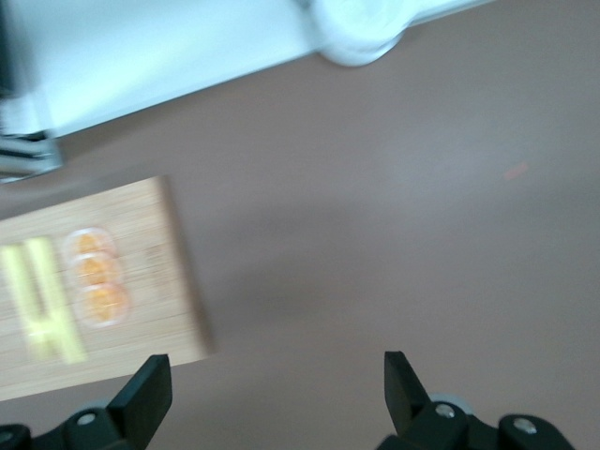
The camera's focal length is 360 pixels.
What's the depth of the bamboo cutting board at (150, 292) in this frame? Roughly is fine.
That's 18 inches.
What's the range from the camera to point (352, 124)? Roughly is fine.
It's about 17 inches away.
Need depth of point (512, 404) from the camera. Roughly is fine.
The depth is 17 inches.
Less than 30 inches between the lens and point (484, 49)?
yes
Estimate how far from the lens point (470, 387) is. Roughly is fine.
Approximately 17 inches.
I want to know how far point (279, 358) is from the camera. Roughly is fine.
Looks like 18 inches.
